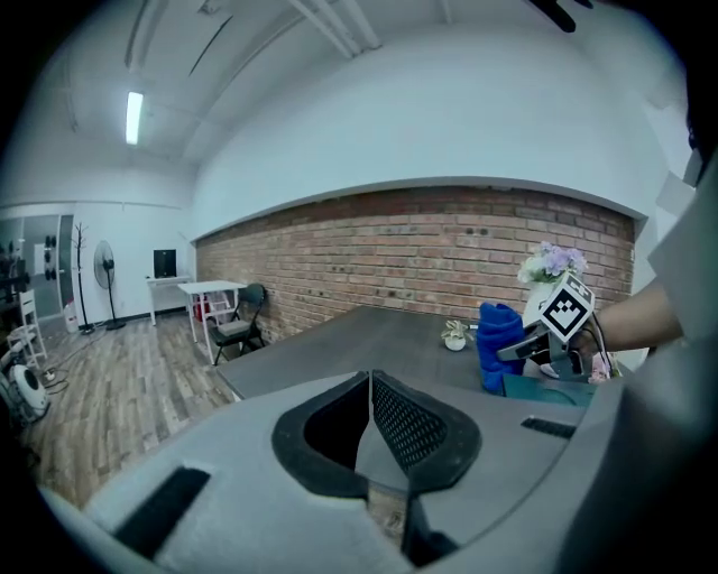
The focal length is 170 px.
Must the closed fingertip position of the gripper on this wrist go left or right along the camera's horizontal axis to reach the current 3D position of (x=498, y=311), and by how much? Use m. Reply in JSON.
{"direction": "right", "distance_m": 0.245}

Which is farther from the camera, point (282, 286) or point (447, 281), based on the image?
point (282, 286)

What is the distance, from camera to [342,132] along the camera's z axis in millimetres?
807

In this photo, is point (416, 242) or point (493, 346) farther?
point (416, 242)

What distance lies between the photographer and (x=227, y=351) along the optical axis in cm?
152.9

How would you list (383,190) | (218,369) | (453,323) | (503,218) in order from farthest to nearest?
(383,190) → (503,218) → (453,323) → (218,369)

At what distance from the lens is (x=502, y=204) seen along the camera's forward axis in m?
0.65

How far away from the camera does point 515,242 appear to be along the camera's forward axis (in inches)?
25.31

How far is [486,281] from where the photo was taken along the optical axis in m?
0.72

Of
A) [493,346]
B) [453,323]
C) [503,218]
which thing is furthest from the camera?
[503,218]

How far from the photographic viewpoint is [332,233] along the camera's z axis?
106.3 cm

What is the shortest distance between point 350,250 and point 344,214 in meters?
0.23

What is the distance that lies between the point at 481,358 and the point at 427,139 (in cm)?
91.8

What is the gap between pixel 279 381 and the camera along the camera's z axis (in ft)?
1.02

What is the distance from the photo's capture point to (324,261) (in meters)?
1.11

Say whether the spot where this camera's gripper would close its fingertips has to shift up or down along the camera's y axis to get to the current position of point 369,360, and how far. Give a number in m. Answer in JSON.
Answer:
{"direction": "down", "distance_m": 0.137}

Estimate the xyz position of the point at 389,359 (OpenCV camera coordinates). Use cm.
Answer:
(6.8, 19.2, 43.3)

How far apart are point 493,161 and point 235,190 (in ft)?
7.03

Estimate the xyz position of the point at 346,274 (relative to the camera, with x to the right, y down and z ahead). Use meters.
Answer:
(-0.115, -0.086, 1.048)

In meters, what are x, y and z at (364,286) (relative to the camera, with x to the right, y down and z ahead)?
(-0.003, -0.009, 1.004)

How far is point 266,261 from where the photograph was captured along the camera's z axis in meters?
1.39

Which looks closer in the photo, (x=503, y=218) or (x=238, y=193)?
(x=503, y=218)

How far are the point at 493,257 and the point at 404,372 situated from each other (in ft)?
2.33

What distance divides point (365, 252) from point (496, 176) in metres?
0.76

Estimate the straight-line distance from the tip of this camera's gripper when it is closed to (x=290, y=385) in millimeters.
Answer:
294

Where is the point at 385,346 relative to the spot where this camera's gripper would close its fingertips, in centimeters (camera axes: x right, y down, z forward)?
(5.6, 12.9, 39.5)

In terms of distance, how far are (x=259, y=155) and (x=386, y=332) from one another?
71.24 inches
